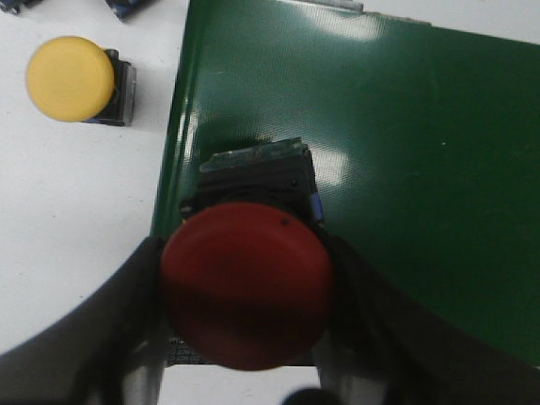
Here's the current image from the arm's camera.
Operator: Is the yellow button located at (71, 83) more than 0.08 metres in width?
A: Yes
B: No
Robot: B
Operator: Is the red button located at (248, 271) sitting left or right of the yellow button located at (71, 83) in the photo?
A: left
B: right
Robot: B
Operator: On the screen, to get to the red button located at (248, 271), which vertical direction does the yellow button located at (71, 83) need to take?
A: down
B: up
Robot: A
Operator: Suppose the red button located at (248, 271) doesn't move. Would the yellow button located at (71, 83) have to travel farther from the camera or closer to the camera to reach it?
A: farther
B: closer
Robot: B
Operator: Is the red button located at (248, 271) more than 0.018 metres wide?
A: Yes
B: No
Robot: A
